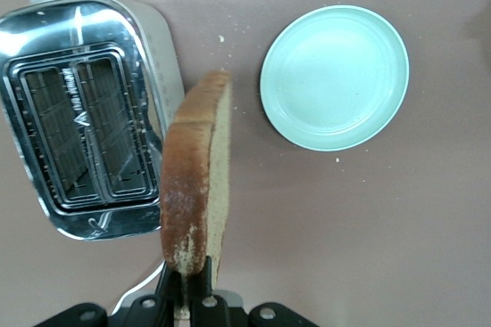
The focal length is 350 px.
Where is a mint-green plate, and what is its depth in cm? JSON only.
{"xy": [334, 80], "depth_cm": 48.4}
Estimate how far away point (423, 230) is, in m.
0.57
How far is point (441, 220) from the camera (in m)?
0.56
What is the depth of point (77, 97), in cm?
32.5
